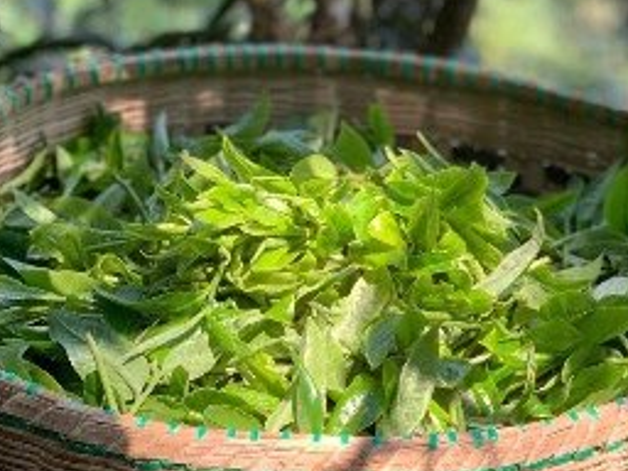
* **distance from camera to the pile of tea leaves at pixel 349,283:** 1241 mm
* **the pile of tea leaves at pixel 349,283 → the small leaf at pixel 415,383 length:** 104 mm
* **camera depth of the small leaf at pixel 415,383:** 1152 mm
